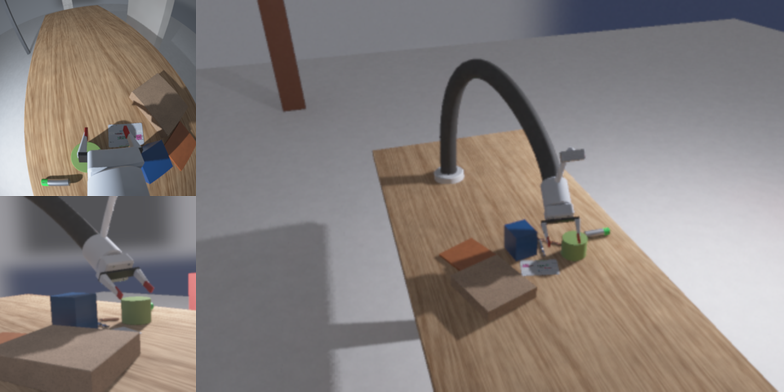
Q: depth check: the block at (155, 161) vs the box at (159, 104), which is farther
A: The box.
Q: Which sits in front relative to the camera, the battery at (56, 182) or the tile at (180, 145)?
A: The battery.
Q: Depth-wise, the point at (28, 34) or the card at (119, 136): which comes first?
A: The card at (119, 136).
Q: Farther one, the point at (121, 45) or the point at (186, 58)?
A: The point at (186, 58).
